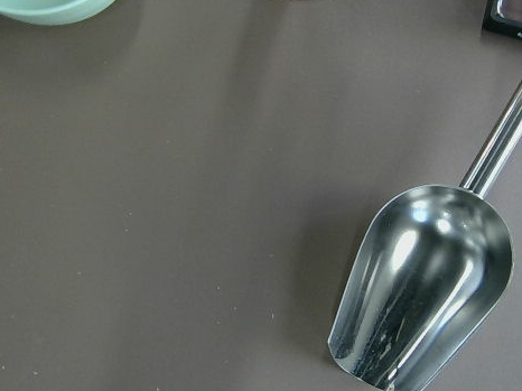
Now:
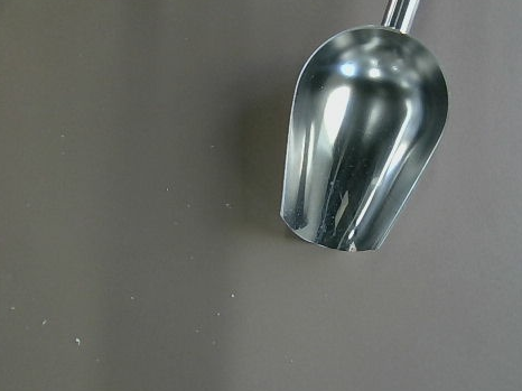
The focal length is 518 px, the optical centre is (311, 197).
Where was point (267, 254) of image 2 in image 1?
[300, 374]
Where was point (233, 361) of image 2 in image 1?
out of view
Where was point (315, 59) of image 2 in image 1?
[393, 203]
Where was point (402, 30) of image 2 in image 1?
[480, 196]
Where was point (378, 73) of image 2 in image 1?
[447, 225]
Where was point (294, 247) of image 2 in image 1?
[329, 372]
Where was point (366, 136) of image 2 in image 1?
[425, 281]
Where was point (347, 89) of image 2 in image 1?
[415, 233]
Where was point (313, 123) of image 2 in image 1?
[376, 258]
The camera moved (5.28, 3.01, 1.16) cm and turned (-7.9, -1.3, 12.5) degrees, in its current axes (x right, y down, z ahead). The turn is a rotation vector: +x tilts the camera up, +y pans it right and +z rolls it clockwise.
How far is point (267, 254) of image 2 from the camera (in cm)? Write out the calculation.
Same point in image 1: (300, 374)
Lens distortion: small
Without the rotation = (300, 374) rotated by (7.9, 1.3, -12.5) degrees = (341, 295)
Parallax in x = 341 − 267 = 74 px
Pixels from centre = 341 − 311 = 30 px
Depth = (focal length × move right − pixels from centre × move ahead) / parallax = (518 × 5.28 − 30 × 1.16) / 74 = (2735.04 − 34.8) / 74 = 2700.24 / 74 = 36.5 cm
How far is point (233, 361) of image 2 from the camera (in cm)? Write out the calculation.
Same point in image 1: out of view, so can't triangulate
Depth ≈ 35.9 cm
